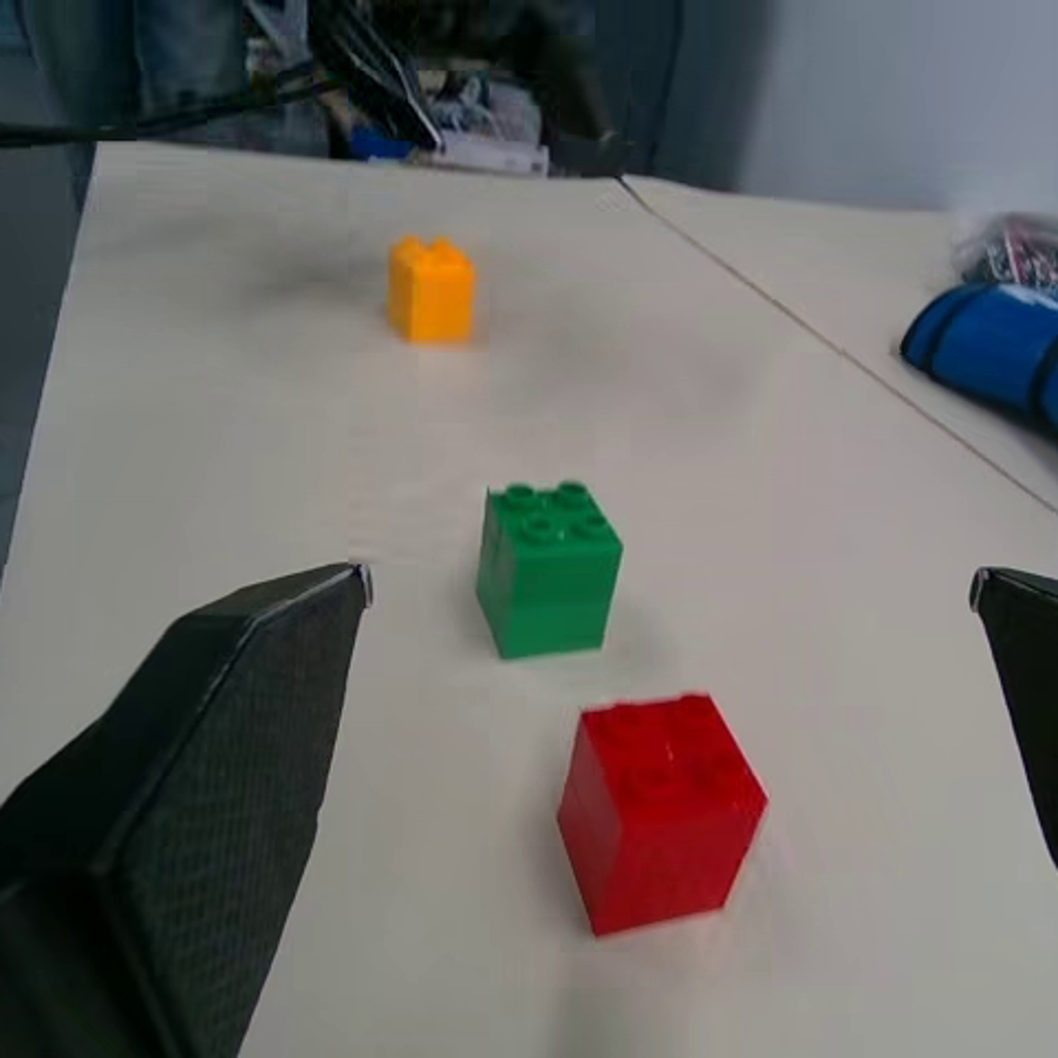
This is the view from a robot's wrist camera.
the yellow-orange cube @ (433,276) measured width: 4 centimeters.
